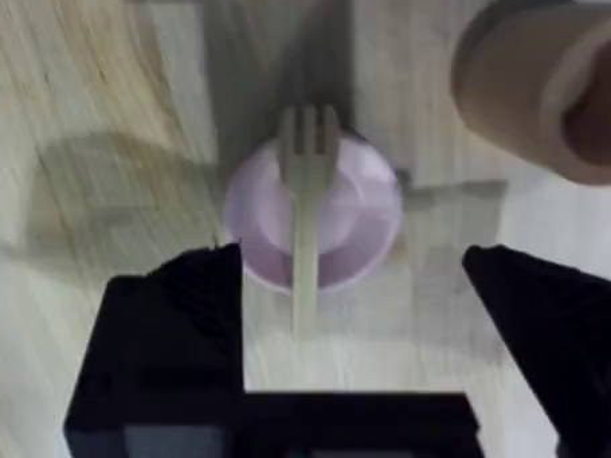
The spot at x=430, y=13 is 0 mm above the tabletop.
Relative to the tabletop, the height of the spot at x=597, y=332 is 116 mm.
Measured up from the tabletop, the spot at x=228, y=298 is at 95 mm.
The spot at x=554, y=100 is 57 mm above the tabletop.
